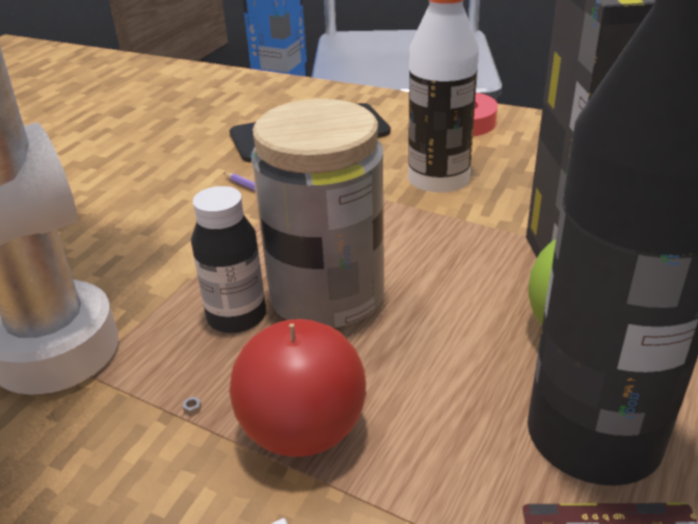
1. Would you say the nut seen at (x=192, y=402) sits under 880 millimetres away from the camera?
yes
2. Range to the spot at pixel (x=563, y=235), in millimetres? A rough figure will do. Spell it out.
three hundred twenty-eight millimetres
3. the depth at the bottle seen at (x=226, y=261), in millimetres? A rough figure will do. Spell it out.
four hundred fifty-five millimetres
